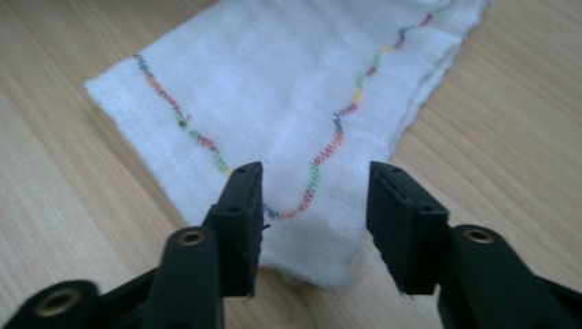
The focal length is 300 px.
The distance from the camera to point 389,251 is 8.2 centimeters.
Taking depth into account, point 83,185 and point 468,115 are 21.4 centimeters apart.
Looking at point 279,188 and point 468,115, the camera sits closer to point 279,188.
The distance of point 448,77 from point 389,251 is about 16.3 centimeters.
By my estimate, point 43,132 is 13.9 centimeters from the camera.
Point 83,185 has a depth from the camera of 13.1 centimeters.
The distance from the camera to point 448,77 is 19.8 centimeters.
